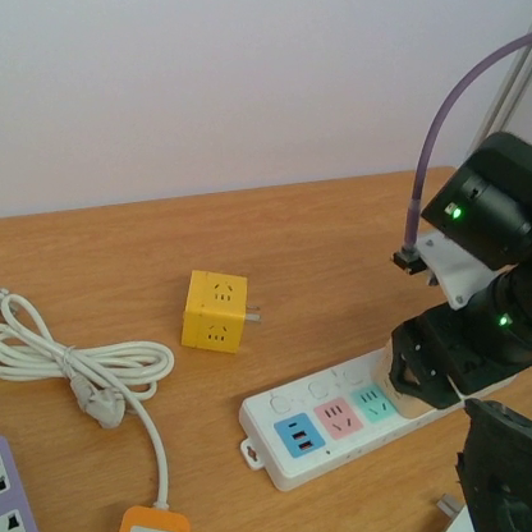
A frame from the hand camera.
- If the yellow cube adapter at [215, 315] and the white power strip traded places, would the yellow cube adapter then be on the right or left of the white power strip in the photo?
= right
- If the white power strip were moved to the other side of the yellow cube adapter, which way would it travel in the picture, left or right?
= left
